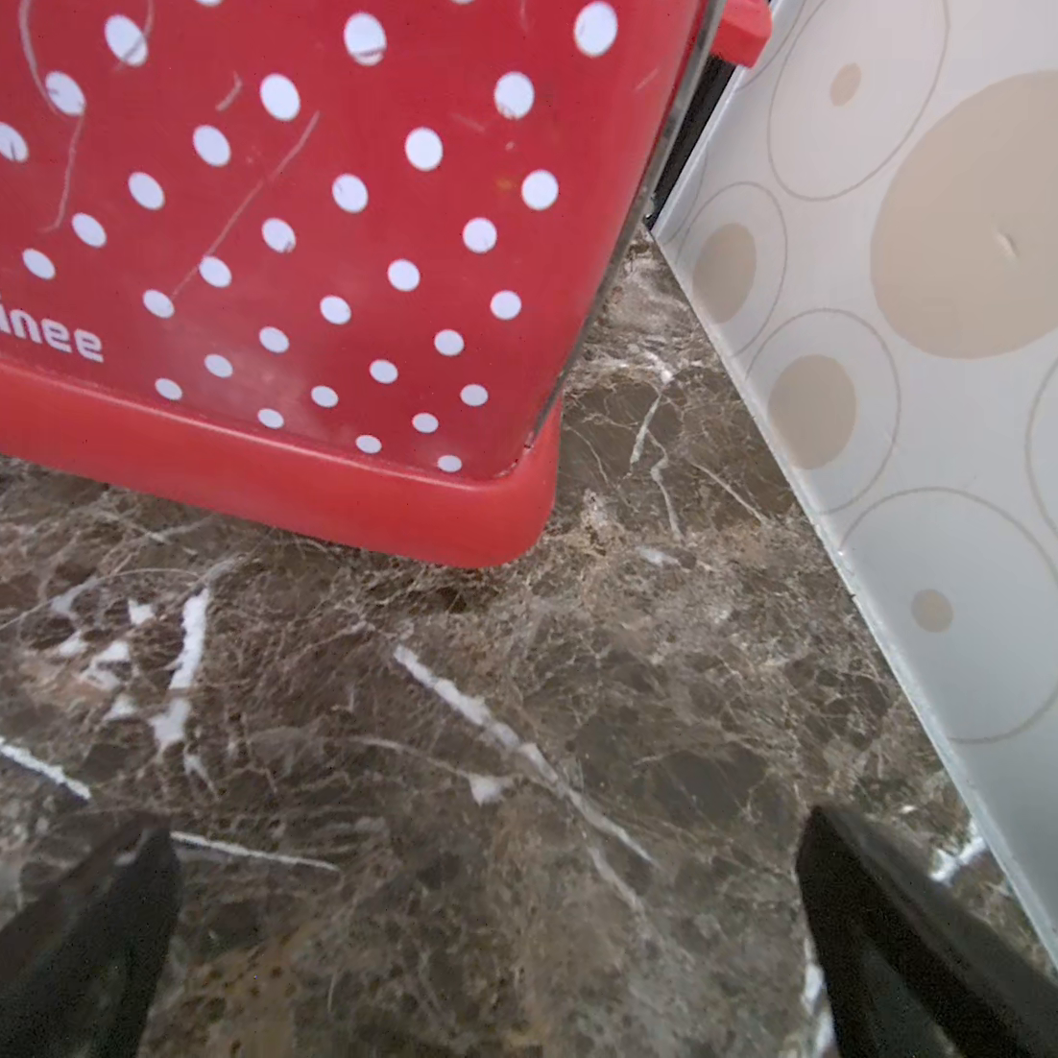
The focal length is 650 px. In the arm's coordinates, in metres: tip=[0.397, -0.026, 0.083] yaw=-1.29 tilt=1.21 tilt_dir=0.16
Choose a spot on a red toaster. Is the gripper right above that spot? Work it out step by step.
Red toaster: at (167, 205)
Going straight down, the gripper lands at: (400, 931)
Offset right in the image ≈ -0.072 m
Offset up in the image ≈ 0.090 m
Image right, in the arm's axes = (cos(yaw), sin(yaw)) = (cos(-1.29), sin(-1.29)) = (0.277, -0.961)
Image up, in the arm's axes = (-sin(yaw), cos(yaw)) = (0.961, 0.277)
Move = offset right × image right + offset up × image up = -0.072 × (0.277, -0.961) + 0.090 × (0.961, 0.277) = (0.067, 0.094) m
New position = tip + move = (0.397, -0.026) + (0.067, 0.094) = (0.464, 0.068) m
Distance to move = √(0.067² + 0.094²) = 0.115 m
Lined up (within 0.02 m)? 0.115 ≥ 0.02, so no
